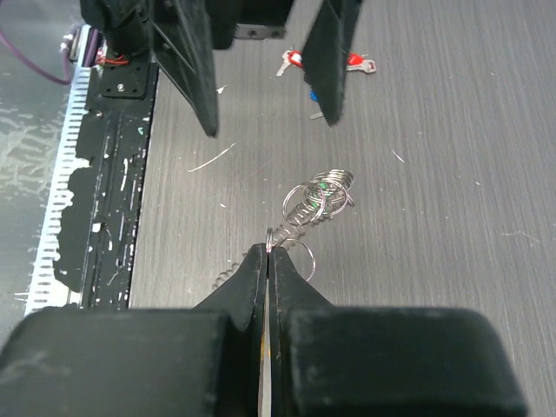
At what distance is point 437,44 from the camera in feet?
1.880

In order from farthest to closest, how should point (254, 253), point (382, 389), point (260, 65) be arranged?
point (260, 65) → point (254, 253) → point (382, 389)

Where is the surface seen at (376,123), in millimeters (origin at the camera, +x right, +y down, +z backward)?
(160, -137, -527)

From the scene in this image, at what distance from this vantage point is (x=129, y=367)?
0.031m

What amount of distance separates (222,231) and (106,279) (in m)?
0.165

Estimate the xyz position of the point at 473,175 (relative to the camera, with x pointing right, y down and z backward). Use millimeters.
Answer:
(300, -56, -507)

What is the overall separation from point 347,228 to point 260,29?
297 mm

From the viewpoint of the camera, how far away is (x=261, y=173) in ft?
1.634

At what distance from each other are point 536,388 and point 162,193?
0.553 meters

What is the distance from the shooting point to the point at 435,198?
1.624ft

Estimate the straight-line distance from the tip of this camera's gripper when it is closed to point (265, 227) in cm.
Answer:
32.6

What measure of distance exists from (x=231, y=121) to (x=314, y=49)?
10.89 inches

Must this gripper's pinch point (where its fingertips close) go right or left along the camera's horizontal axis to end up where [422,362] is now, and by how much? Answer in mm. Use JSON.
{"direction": "right", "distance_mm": 16}

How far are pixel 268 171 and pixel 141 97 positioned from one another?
0.229 meters

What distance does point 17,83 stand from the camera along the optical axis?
0.524m

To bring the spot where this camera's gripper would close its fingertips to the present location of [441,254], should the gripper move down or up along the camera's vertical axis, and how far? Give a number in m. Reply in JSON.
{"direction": "down", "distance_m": 0.041}

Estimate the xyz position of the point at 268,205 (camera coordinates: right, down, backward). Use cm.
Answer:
(-0.8, -1.0, -48.5)

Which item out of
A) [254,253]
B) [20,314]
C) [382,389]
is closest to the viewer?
[382,389]

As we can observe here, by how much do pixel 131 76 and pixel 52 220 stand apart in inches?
9.72

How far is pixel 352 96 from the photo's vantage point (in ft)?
1.767

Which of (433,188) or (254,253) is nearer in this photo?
(254,253)

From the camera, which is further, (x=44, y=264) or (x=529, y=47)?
(x=529, y=47)

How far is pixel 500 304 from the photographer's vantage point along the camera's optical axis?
45.6cm

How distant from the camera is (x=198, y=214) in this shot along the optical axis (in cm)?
47.8

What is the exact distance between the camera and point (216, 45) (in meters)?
0.250

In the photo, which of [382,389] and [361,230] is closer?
[382,389]

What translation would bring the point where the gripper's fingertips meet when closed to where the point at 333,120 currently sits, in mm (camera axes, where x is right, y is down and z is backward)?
(47, -87, -106)
